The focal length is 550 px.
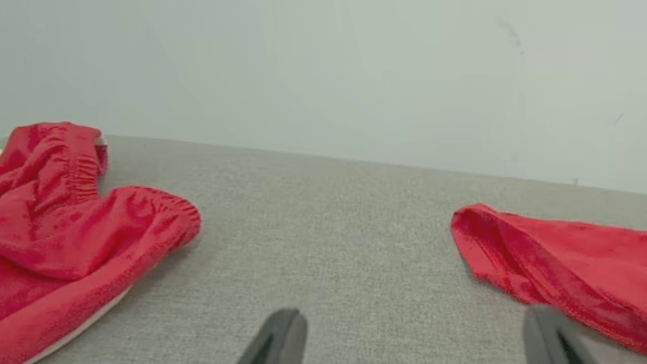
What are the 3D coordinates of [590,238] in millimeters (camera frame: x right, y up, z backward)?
(164, -34, -318)

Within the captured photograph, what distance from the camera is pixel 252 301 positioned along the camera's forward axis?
0.882ft

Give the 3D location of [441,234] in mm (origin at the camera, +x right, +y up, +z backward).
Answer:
(73, -32, -333)

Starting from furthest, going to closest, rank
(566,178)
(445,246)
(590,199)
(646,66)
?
(566,178) > (646,66) > (590,199) > (445,246)

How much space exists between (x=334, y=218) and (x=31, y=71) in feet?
1.933

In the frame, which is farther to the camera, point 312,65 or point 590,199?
point 312,65

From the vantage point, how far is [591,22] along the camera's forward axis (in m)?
0.634

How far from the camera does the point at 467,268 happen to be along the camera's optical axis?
0.296m

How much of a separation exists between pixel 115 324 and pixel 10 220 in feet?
0.255

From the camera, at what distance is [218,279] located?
28.4 cm

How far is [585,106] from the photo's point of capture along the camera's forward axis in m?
0.677

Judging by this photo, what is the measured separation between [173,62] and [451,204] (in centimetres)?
47.7

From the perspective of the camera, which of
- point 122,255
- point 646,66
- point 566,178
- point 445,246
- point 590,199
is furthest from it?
point 566,178

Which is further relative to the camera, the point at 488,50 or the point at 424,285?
the point at 488,50

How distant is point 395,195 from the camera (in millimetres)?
384

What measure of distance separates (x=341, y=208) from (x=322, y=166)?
0.088 m

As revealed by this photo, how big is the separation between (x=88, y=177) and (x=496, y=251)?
0.239 metres

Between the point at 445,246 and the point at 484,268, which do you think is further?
the point at 445,246

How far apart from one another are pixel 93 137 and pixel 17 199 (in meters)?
0.087

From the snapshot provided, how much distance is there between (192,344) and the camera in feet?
0.800

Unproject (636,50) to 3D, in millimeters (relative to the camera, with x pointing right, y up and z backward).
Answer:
(379, 162, -640)

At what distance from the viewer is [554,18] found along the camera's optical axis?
25.19 inches

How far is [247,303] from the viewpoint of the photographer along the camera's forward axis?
0.267m
